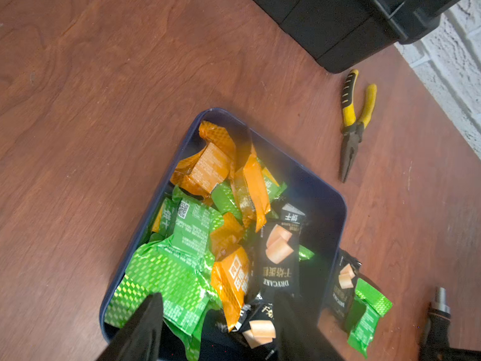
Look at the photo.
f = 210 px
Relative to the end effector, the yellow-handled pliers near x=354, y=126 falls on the right.
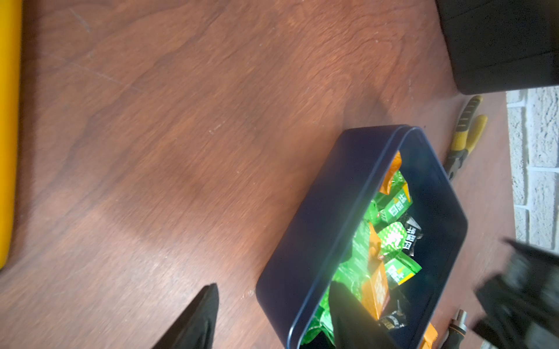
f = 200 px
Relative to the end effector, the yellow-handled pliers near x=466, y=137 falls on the right.
